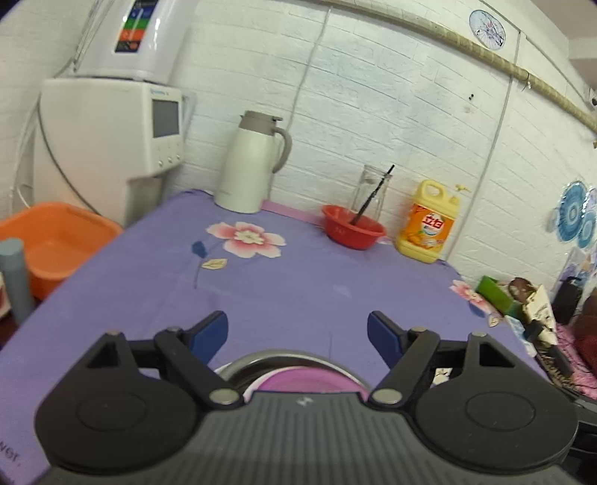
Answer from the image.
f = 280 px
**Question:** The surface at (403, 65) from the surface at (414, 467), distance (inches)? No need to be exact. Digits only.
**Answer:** 35

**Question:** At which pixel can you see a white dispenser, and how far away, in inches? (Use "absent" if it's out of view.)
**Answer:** (112, 142), 19 inches

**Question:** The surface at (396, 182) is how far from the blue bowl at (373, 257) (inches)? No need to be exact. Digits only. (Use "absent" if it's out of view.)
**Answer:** absent

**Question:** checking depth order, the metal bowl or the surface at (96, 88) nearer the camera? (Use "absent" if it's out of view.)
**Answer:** metal bowl

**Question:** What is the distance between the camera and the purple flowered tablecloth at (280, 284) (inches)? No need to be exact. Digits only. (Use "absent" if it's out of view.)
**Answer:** 17

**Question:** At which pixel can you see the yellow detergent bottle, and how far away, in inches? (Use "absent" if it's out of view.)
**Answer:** (429, 224), 29 inches

